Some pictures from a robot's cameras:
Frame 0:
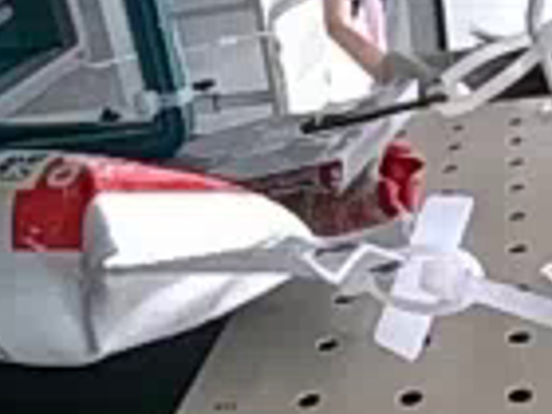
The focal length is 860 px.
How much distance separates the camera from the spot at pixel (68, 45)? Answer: 48.4 cm
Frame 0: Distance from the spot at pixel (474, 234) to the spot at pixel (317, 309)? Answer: 7.2 cm
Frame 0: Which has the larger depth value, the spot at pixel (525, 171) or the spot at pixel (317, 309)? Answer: the spot at pixel (525, 171)
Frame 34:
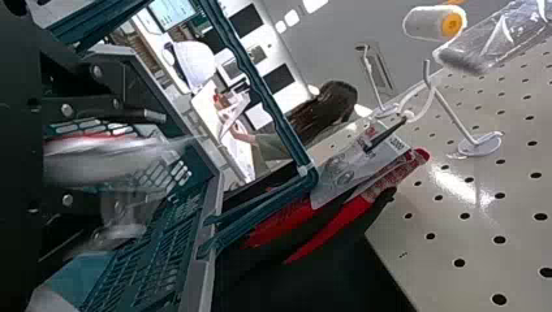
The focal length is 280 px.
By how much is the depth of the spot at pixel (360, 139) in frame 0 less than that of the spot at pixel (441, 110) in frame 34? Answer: 9.3 cm
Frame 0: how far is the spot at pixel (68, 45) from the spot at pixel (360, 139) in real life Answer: 28.9 cm
